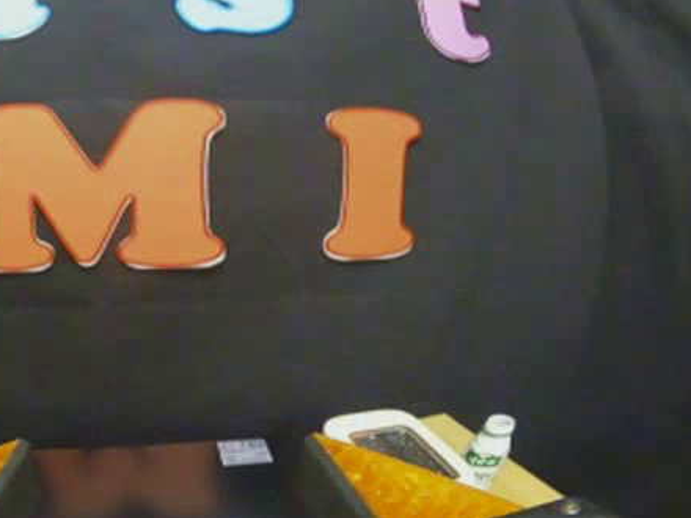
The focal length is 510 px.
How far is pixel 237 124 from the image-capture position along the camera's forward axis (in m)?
0.718

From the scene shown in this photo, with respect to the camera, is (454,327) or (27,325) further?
(454,327)

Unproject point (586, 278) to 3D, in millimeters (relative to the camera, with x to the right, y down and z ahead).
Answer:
(541, 42, 1039)

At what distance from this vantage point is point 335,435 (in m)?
0.620

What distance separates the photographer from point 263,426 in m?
0.824

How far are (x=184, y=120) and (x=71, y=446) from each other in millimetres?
634

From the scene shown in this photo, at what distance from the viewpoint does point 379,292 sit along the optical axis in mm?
858

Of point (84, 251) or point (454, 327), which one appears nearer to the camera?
point (84, 251)

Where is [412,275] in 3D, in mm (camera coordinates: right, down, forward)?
(116, 31, 875)

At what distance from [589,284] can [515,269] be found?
0.776 feet

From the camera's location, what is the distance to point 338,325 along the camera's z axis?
0.840m

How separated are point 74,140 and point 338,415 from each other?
67.4 cm

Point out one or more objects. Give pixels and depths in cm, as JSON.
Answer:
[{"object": "small white bottle", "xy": [489, 443], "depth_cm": 59.5}]

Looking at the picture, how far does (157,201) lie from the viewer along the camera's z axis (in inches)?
27.24

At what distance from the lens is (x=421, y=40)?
0.815m

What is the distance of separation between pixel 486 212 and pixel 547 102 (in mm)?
305

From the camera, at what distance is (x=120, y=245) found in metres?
0.684
